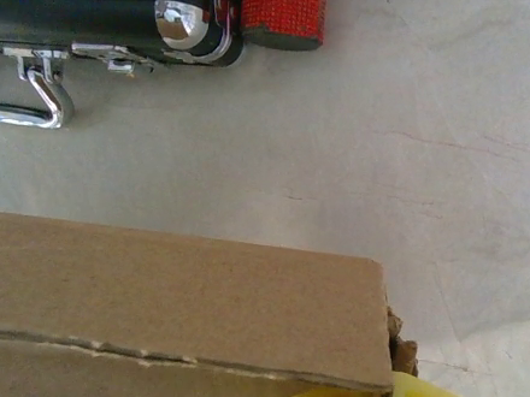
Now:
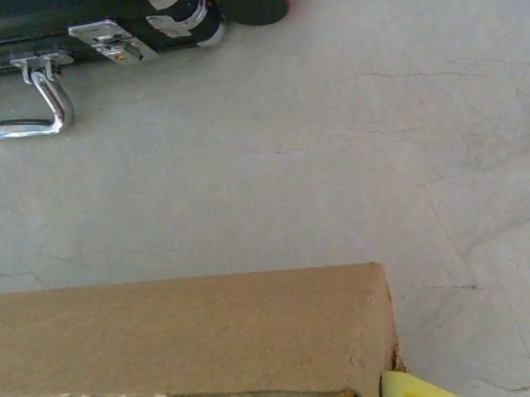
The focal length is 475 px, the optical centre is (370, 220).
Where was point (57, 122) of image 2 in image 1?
[55, 119]
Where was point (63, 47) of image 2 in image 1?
[64, 50]
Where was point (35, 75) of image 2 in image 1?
[32, 73]
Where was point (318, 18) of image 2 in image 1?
[352, 55]
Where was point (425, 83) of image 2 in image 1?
[456, 156]
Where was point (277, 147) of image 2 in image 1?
[290, 191]
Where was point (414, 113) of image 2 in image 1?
[439, 186]
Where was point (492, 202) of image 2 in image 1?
[499, 293]
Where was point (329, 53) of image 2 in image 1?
[359, 99]
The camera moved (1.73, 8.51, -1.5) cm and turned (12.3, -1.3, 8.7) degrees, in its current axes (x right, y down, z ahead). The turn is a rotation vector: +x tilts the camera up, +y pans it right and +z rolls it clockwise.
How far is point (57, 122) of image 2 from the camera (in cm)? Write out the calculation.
Same point in image 1: (55, 119)
Lens distortion: small
Without the rotation = (55, 119) rotated by (-12.3, 1.3, -8.7) degrees = (70, 269)
Parallax in y = 269 − 122 = 147 px
Pixels from centre = 269 − 220 = 49 px
Depth = (focal length × move down − pixels from centre × move ahead) / parallax = (475 × 8.51 − 49 × (-1.5)) / 147 = (4042.25 − (-73.5)) / 147 = 4115.75 / 147 = 28.0 cm
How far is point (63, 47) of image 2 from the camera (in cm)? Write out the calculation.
Same point in image 1: (64, 50)
Lens distortion: small
Without the rotation = (64, 50) rotated by (-12.3, 1.3, -8.7) degrees = (78, 203)
Parallax in y = 203 − 47 = 156 px
Pixels from centre = 203 − 220 = -17 px
Depth = (focal length × move down − pixels from centre × move ahead) / parallax = (475 × 8.51 − (-17) × (-1.5)) / 156 = (4042.25 − 25.5) / 156 = 4016.75 / 156 = 25.7 cm
